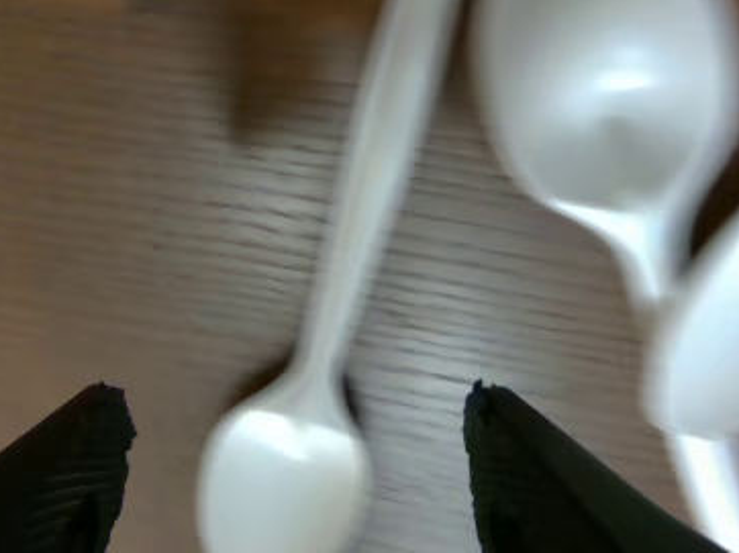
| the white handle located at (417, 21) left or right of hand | right |
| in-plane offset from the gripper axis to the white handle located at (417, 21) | 2 centimetres to the right and 5 centimetres up |
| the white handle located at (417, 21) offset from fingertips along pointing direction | 5 centimetres |
